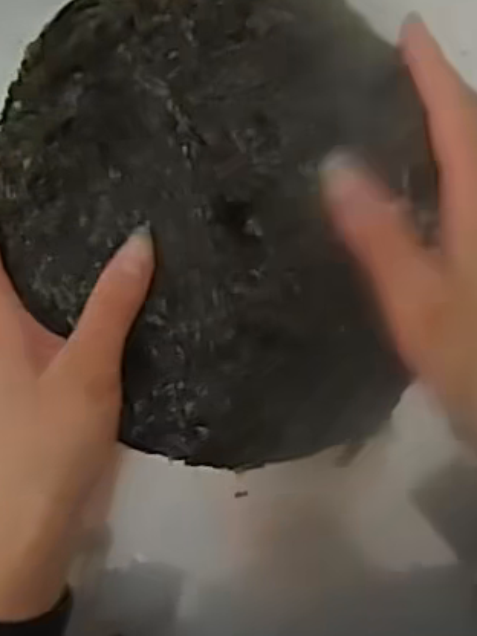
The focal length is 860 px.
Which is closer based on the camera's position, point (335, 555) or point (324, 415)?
point (324, 415)

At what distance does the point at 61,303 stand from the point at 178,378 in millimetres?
58

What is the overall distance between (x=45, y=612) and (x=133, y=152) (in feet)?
0.635

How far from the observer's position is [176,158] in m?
0.368

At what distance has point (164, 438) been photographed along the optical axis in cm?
36.3

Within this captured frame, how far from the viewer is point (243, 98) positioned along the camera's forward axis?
37.2 cm

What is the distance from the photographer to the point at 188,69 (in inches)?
14.50

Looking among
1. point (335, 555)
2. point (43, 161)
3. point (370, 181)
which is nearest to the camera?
point (370, 181)

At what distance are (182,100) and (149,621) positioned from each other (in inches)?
10.36

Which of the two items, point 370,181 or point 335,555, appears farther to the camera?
point 335,555

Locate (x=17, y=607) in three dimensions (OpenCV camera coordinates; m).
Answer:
(-0.086, 0.113, 0.328)

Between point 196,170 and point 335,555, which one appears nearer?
point 196,170

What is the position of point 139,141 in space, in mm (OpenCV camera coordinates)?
(-41, -73, 366)

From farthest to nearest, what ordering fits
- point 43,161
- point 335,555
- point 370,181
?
point 335,555
point 43,161
point 370,181

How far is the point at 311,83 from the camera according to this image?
37.3 cm

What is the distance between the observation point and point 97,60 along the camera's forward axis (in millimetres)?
366

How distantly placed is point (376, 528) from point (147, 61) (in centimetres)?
41.1

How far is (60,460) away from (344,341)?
13.2 cm

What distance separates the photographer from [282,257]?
14.70 inches

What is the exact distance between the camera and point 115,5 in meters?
0.369

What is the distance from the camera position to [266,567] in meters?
0.648

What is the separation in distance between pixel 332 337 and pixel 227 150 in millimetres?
91

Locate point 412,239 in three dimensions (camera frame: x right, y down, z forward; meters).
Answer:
(0.064, -0.029, 0.324)
